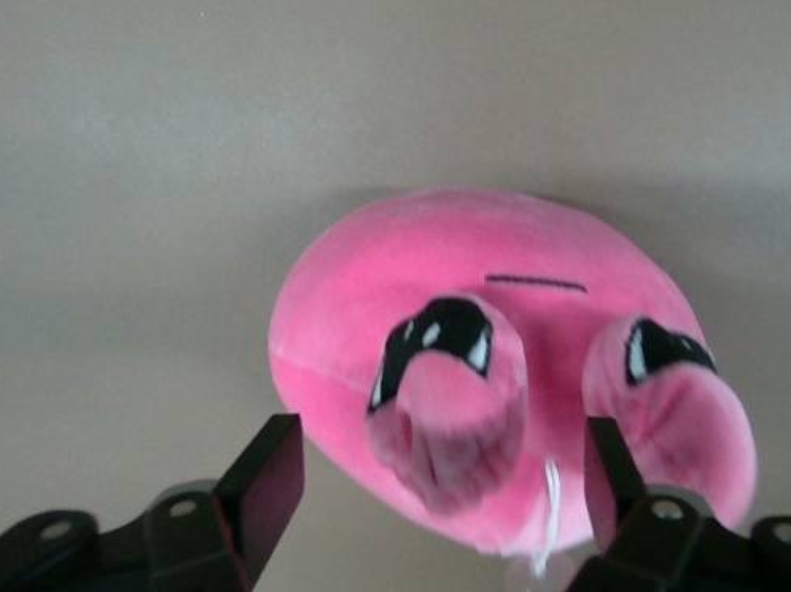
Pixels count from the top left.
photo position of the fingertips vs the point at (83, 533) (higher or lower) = higher
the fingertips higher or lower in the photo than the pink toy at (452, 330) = lower
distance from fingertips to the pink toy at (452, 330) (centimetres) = 3.5
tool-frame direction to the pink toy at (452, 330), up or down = up
